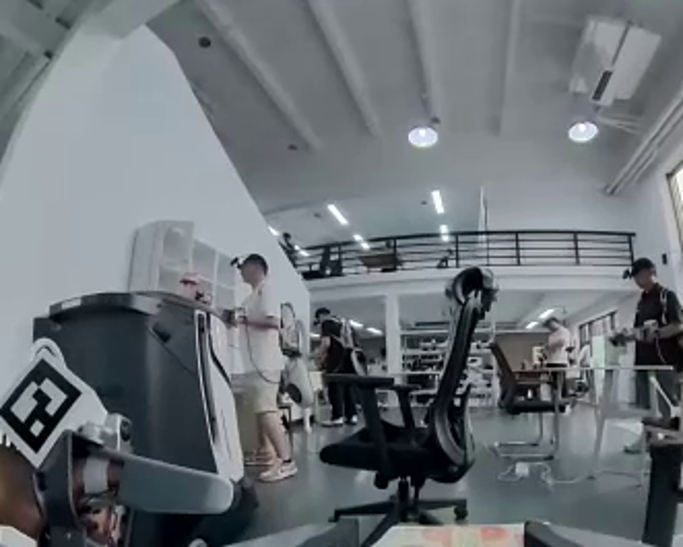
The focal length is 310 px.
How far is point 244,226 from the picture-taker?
384.7 centimetres

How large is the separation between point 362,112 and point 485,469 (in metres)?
6.639

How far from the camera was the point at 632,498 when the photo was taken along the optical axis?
34.89 inches

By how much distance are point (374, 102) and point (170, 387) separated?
260.80 inches

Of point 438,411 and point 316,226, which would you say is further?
point 316,226

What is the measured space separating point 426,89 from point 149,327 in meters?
6.300

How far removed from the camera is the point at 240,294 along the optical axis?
3.427 meters

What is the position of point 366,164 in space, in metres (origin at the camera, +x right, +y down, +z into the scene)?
(0.475, -2.410, 7.127)

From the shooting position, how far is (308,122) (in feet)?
22.878

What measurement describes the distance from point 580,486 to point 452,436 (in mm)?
1239

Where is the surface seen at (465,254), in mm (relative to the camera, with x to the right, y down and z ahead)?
(2551, -482, 6370)

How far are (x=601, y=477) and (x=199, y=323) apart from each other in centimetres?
248.8

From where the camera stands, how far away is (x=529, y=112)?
545.9 cm

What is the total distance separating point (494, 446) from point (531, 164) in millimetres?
6062

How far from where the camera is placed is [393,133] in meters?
6.829

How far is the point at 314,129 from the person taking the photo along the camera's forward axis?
7089 millimetres

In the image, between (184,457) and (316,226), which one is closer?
(184,457)

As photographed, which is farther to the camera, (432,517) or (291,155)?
(291,155)

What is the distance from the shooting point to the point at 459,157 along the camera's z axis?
6492 millimetres

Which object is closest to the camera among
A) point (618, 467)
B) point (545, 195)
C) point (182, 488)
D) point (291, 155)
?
point (182, 488)

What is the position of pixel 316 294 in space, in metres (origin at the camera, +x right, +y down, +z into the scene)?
(-0.542, 0.437, 7.035)

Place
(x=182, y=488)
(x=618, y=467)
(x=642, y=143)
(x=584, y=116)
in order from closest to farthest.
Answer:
1. (x=182, y=488)
2. (x=618, y=467)
3. (x=642, y=143)
4. (x=584, y=116)

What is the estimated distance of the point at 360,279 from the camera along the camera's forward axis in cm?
674.1
